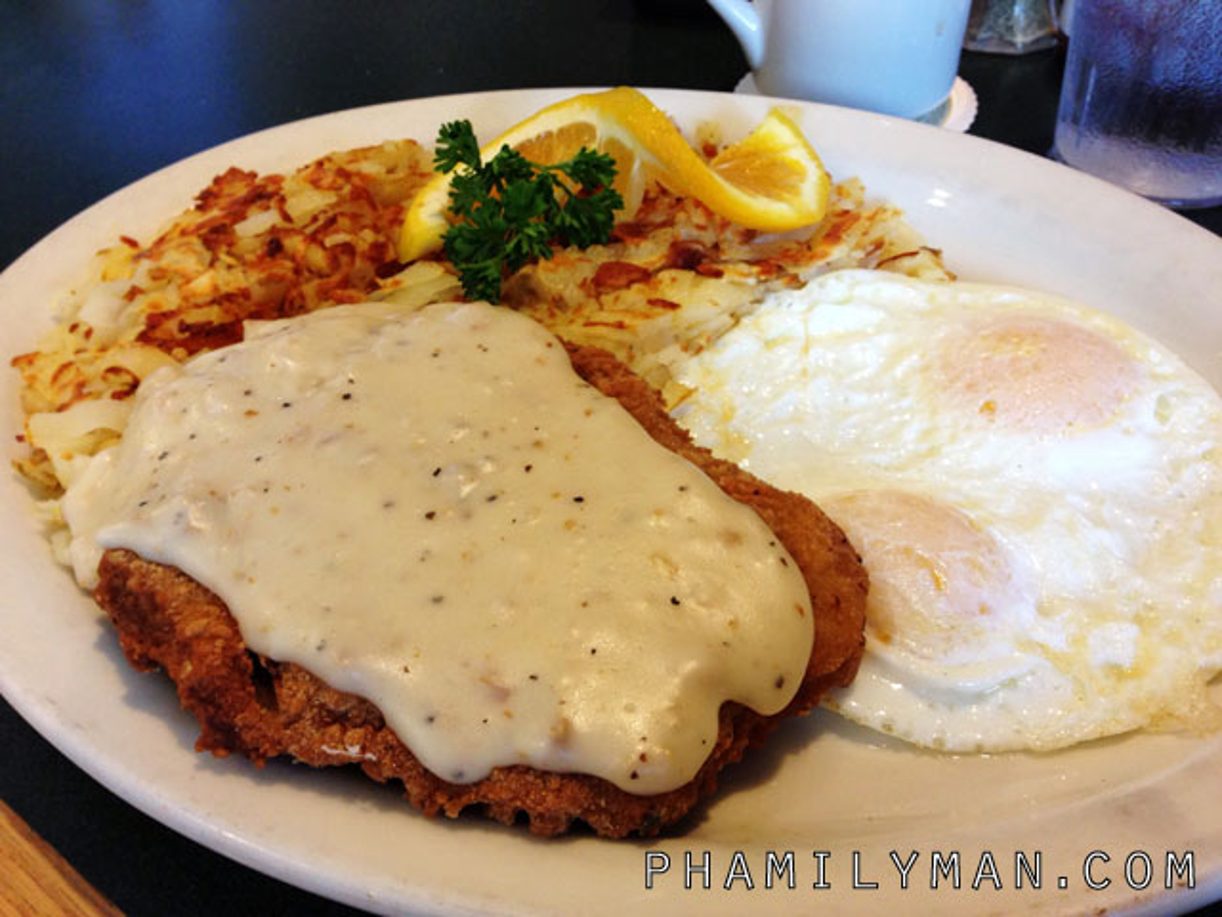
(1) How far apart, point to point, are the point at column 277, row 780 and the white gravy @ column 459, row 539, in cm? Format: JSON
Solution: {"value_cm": 4.9}
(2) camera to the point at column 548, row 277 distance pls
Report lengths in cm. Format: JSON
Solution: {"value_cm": 32.7}
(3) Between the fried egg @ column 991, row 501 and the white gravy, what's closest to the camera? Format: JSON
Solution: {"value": "white gravy"}
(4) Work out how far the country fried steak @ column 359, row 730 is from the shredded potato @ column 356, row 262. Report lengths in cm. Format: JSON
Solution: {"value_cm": 12.8}
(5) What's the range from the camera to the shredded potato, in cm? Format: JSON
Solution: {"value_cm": 32.9}
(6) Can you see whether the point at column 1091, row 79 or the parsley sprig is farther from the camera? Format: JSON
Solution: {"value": "point at column 1091, row 79"}
